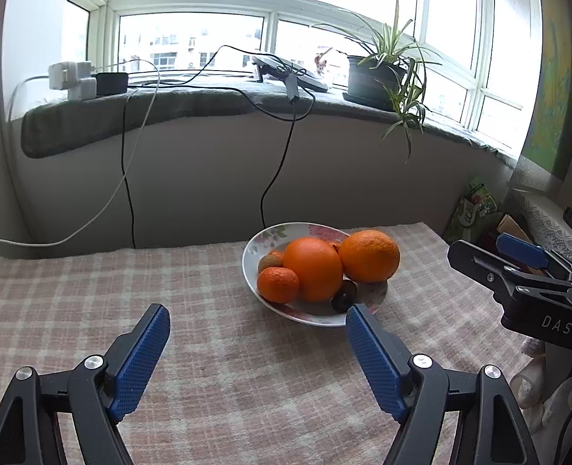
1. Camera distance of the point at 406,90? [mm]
Around 417 mm.
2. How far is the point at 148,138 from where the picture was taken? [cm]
Approximately 37.0 cm.
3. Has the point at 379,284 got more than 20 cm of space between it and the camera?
Yes.
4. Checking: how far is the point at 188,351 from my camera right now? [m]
It's 0.230 m away.
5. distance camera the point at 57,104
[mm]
283 mm, roughly.
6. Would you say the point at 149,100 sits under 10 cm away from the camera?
No.
